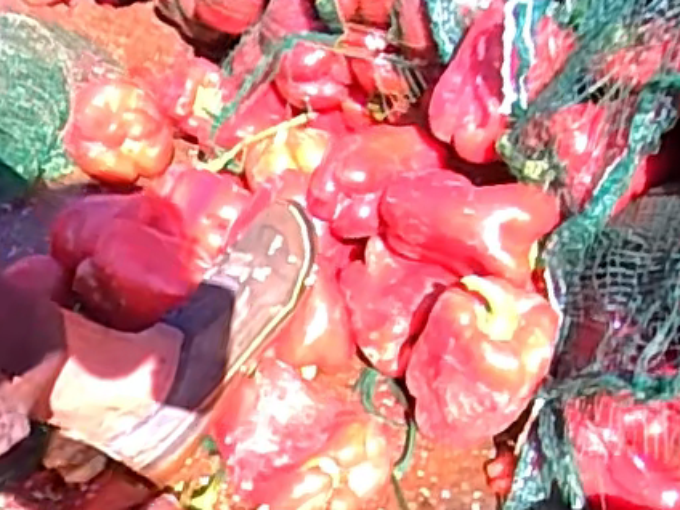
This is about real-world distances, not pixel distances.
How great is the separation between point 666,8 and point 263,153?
0.400m

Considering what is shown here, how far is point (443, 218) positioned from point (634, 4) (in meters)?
0.200

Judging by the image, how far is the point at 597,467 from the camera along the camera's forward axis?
0.605 meters

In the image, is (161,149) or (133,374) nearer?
(133,374)

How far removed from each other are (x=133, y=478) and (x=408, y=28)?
0.448m

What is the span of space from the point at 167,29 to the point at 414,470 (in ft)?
3.011

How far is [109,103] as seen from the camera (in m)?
0.978

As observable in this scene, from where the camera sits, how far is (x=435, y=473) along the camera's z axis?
656 millimetres

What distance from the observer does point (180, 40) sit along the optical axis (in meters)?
1.325

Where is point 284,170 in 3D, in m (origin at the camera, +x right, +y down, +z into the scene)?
(-0.049, -0.075, 0.802)

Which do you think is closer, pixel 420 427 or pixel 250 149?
pixel 420 427

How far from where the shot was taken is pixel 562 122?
0.652 m

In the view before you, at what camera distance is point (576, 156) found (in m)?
0.654

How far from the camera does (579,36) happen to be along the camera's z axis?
2.164ft

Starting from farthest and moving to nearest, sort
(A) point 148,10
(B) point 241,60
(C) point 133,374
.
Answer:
(A) point 148,10, (B) point 241,60, (C) point 133,374

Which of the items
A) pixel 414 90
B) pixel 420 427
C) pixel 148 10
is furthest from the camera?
pixel 148 10

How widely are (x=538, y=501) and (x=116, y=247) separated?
0.371m

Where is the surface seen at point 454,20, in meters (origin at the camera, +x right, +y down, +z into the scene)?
(0.097, -0.200, 0.768)

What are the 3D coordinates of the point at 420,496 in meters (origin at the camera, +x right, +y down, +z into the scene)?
(0.057, 0.170, 0.638)

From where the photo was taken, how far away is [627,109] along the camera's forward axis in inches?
25.00

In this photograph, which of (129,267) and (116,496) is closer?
(116,496)

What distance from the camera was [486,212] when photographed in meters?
0.648

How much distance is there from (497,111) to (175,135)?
0.461 m
